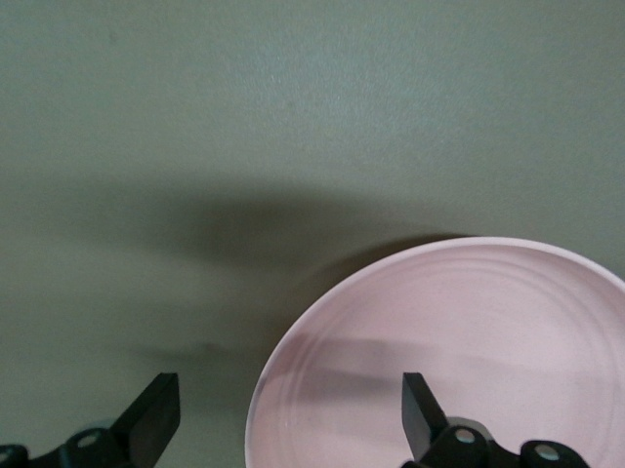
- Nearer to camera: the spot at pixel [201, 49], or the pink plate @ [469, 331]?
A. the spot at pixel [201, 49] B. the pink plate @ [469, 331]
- A
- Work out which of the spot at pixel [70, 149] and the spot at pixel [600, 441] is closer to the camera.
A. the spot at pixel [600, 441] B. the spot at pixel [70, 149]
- B
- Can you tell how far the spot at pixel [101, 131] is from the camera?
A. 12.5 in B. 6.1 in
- B
